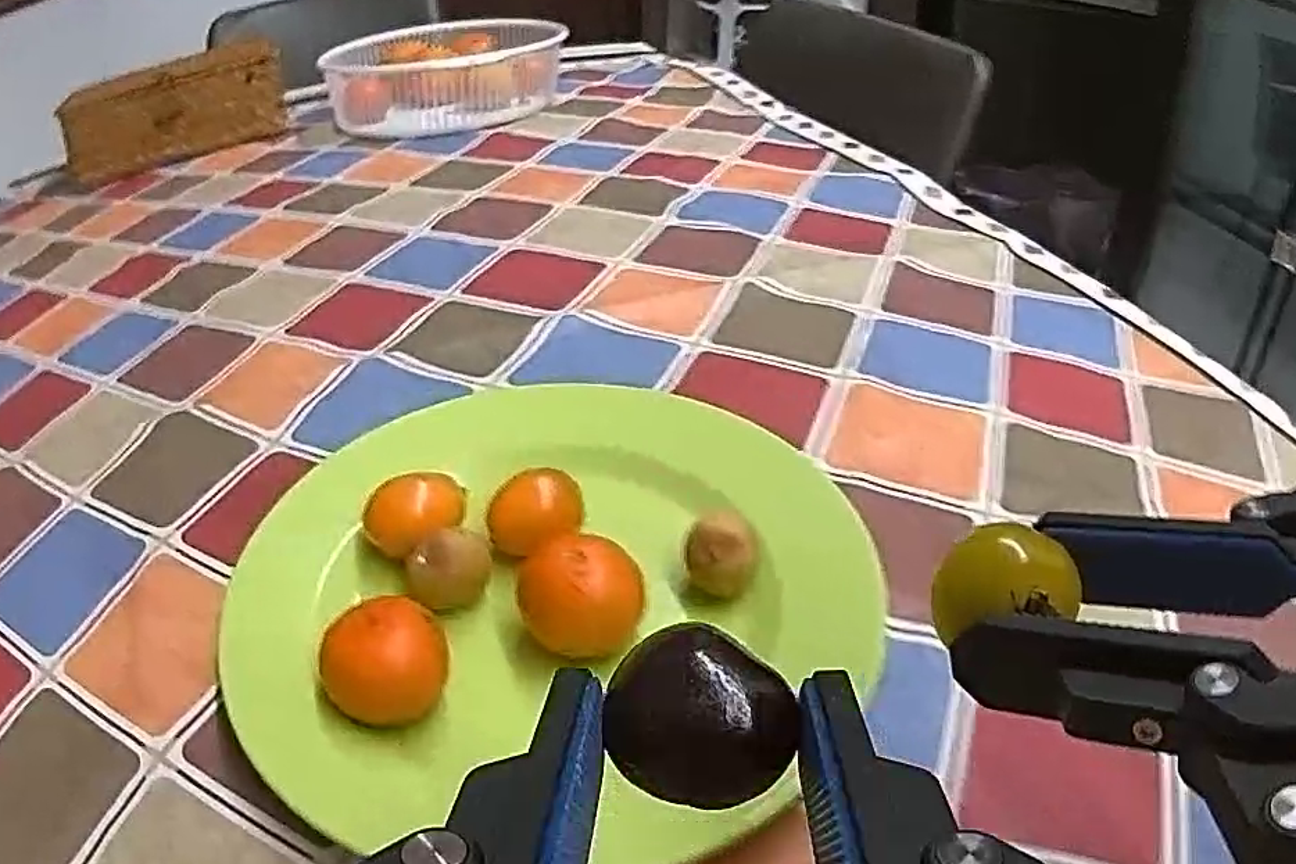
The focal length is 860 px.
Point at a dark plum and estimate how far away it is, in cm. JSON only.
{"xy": [701, 716], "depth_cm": 11.6}
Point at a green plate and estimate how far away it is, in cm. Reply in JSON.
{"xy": [794, 494], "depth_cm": 31.1}
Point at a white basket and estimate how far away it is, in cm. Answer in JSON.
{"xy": [443, 74], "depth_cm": 71.9}
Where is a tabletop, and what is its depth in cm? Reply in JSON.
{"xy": [988, 355], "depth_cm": 43.5}
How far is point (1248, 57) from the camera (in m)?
1.040
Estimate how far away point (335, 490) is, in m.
0.304
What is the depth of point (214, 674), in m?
0.254
